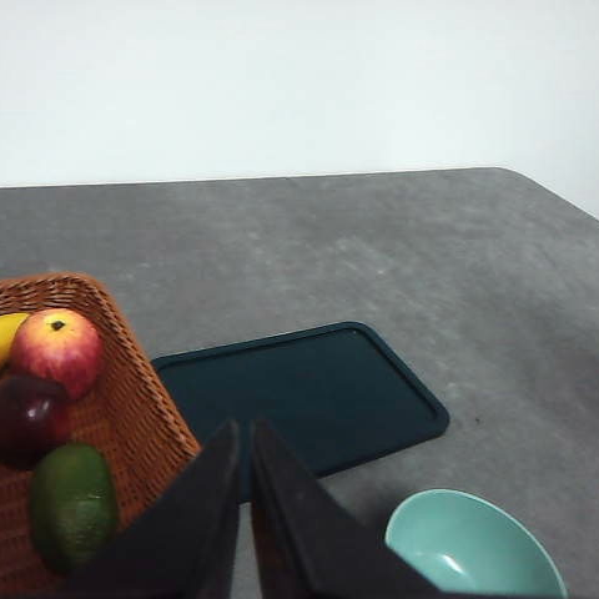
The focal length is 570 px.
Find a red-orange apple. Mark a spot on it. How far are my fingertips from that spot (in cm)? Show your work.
Where the fingertips would meet: pixel (249, 436), depth ≈ 12.3 cm
Red-orange apple: pixel (58, 352), depth ≈ 43.1 cm
Forward = object depth − fingertip depth = 43.1 − 12.3 = 30.8 cm
Right of the fingertips ≈ -14.3 cm
Down from the fingertips ≈ 1.0 cm
Straight-line distance = √(forward² + right² + down²) = √(30.8² + (-14.3)² + 1.0²) = 34.0 cm
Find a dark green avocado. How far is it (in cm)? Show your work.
Pixel: (73, 504)
Edge pixels: (29, 511), (118, 504)
Size in pixels = √((118 − 29)² + (511 − 504)²) = 89 px
True size ≈ 5.3 cm
Distance = focal length × true size ÷ size in pixels = 570 × 5.3 ÷ 89 = 33.9 cm
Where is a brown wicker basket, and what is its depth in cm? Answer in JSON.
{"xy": [142, 406], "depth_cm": 43.5}
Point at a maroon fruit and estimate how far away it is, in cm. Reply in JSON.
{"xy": [21, 419], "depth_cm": 38.9}
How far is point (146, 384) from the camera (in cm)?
43.8
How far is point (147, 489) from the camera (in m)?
0.416
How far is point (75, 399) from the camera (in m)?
0.455
